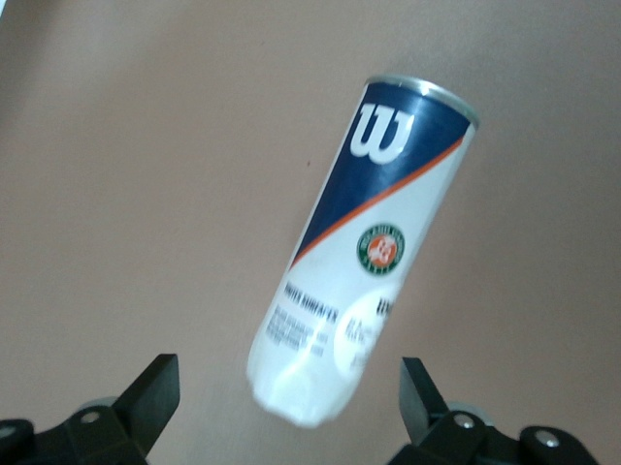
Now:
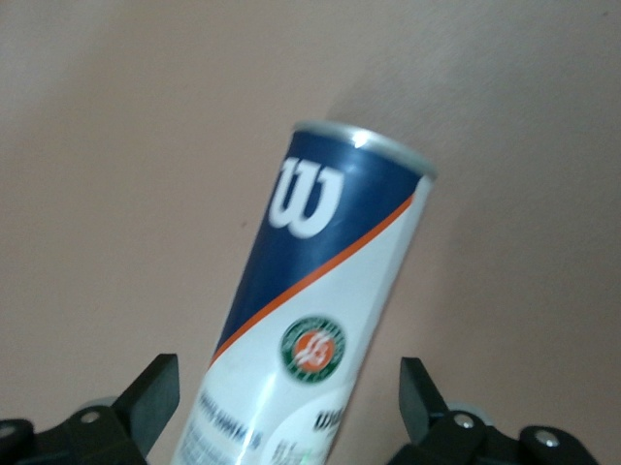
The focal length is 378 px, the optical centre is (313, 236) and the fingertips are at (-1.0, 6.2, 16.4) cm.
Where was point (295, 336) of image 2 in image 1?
[369, 238]
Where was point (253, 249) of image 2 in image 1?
[333, 172]
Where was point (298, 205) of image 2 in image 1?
[375, 140]
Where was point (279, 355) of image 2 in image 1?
[356, 252]
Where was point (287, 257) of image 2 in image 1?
[365, 178]
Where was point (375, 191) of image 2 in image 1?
[435, 131]
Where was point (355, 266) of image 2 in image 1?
[417, 189]
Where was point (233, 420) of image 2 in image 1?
[315, 301]
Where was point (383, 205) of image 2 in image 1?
[441, 143]
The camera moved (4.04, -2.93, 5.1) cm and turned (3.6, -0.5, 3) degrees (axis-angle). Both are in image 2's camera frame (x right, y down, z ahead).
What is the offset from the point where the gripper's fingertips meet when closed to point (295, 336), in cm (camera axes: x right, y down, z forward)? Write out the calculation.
Match in image 1: (369, 238)
Lens distortion: small
With the camera's turn undone = (369, 238) rotated by (-3.6, 0.5, -3) degrees = (373, 259)
Parallax in x = 373 − 295 = 78 px
Pixels from centre = 373 − 313 = 60 px
Depth = (focal length × move right − pixels from centre × move ahead) / parallax = (378 × 4.04 − 60 × 5.1) / 78 = (1527.12 − 306) / 78 = 1221.12 / 78 = 15.7 cm
Right of the camera = (x − centre x) × depth / focal length = (295 − 313) × 15.7 / 378 = -0.7 cm
Down from the camera = (y − centre y) × depth / focal length = (336 − 236) × 15.7 / 378 = 4.2 cm
Offset = (right, down, depth) − fingertips = (-0.7, 4.2, 15.7) − (-1.0, 6.2, 16.4) = (0.3, -2.0, -0.7) cm
Between the fingers? no
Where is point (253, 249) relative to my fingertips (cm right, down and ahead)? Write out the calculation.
Match in image 1: (333, 172)
Lens distortion: small
With the camera's turn undone = (333, 172) rotated by (-3.6, 0.5, -3) degrees = (333, 195)
Parallax in x = 333 − 253 = 80 px
Pixels from centre = 333 − 313 = 20 px
Depth = (focal length × move right − pixels from centre × move ahead) / parallax = (378 × 4.04 − 20 × 5.1) / 80 = (1527.12 − 102) / 80 = 1425.12 / 80 = 17.8 cm
Right of the camera = (x − centre x) × depth / focal length = (253 − 313) × 17.8 / 378 = -2.8 cm
Down from the camera = (y − centre y) × depth / focal length = (249 − 236) × 17.8 / 378 = 0.6 cm
Offset = (right, down, depth) − fingertips = (-2.8, 0.6, 17.8) − (-1.0, 6.2, 16.4) = (-1.8, -5.6, 1.4) cm
Between the fingers? no
